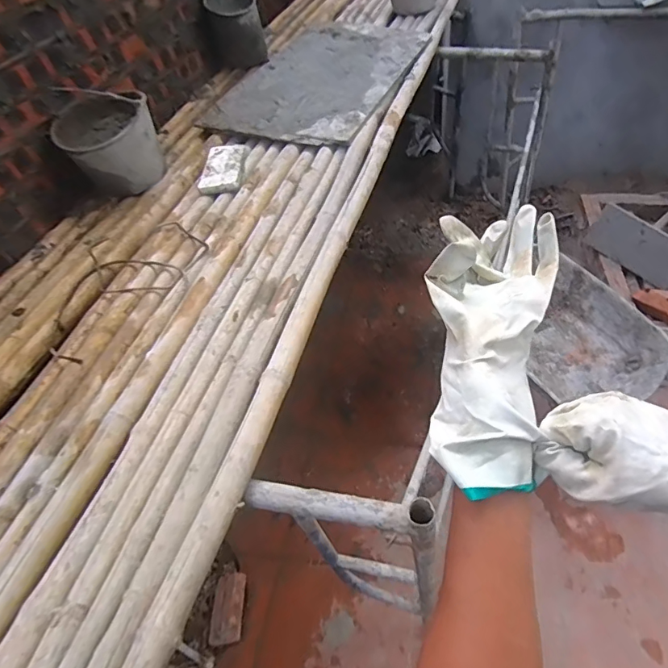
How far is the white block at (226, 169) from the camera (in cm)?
126.7
